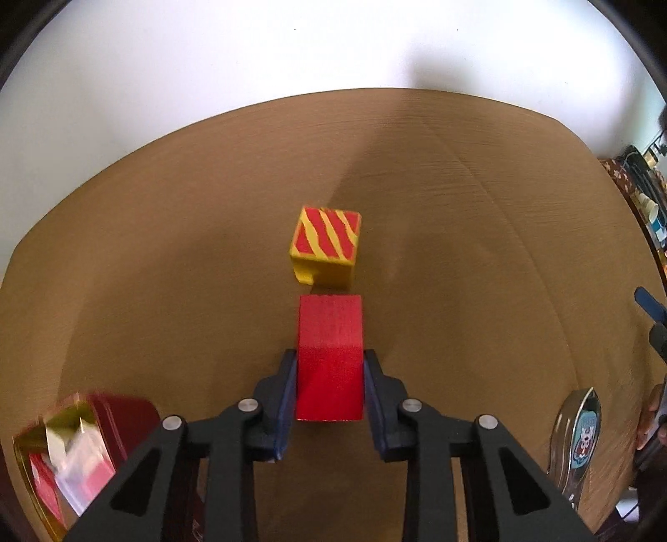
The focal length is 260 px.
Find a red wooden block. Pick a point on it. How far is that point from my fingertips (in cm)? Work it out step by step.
Where the fingertips would meet: at (329, 353), depth ~ 13.1 cm
Red wooden block: at (329, 325), depth ~ 11.6 cm
Ahead = object depth - fingertip depth = 11.6 - 13.1 = -1.5 cm
Right of the fingertips ~ 0.0 cm
Down from the fingertips ~ -1.7 cm
Distance = sqrt(ahead**2 + right**2 + down**2) = sqrt((-1.5)**2 + 0.0**2 + (-1.7)**2) = 2.3 cm
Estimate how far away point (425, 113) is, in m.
0.205
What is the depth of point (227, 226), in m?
0.152
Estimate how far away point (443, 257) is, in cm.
14.0
